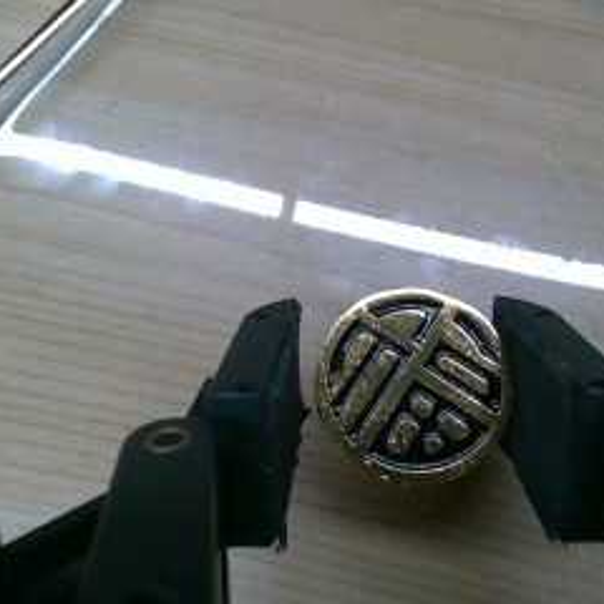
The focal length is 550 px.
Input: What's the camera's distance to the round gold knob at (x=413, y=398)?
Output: 83 millimeters
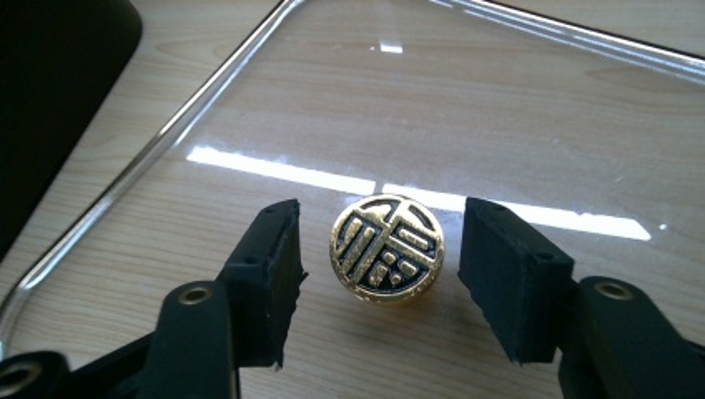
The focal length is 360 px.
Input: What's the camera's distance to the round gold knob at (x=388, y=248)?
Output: 102 millimeters
